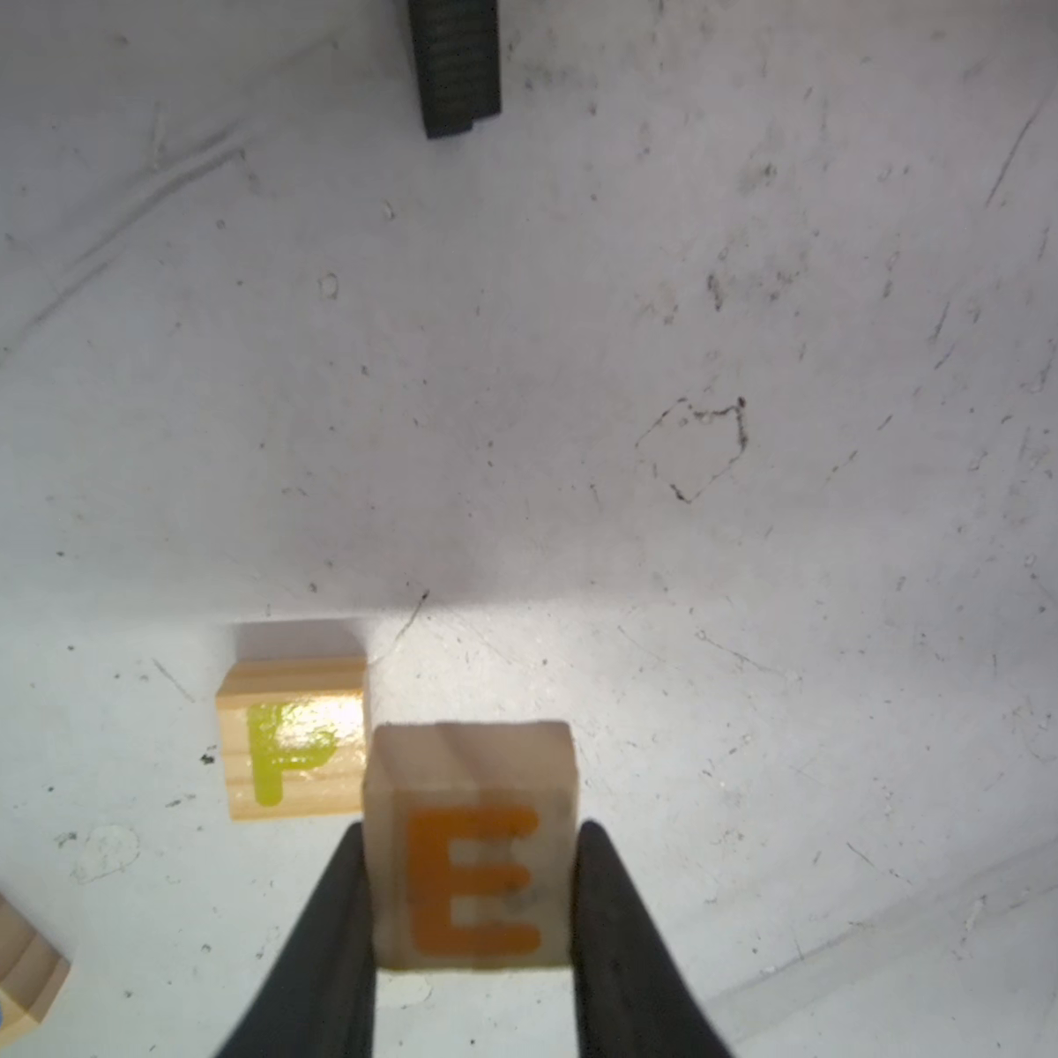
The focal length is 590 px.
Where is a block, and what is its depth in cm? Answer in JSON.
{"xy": [472, 791], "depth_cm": 8.2}
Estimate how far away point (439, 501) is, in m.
0.130
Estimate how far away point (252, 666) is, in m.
0.131
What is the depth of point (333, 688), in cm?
12.3
